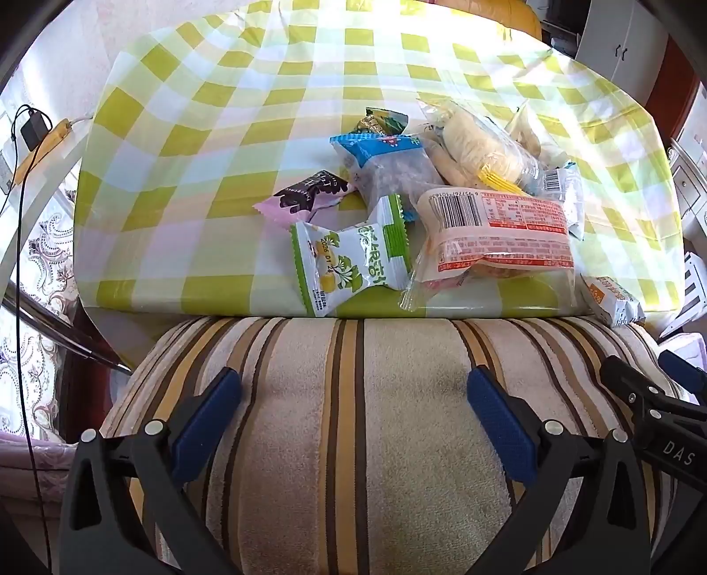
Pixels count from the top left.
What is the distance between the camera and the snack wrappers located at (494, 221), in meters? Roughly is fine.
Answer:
0.14
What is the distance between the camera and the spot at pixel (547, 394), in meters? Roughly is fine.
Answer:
0.10
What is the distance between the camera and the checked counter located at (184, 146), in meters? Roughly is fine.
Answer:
0.25
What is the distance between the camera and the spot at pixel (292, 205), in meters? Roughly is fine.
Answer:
0.17
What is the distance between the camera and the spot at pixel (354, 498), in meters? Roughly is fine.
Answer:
0.07
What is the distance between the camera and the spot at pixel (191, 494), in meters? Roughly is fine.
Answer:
0.07
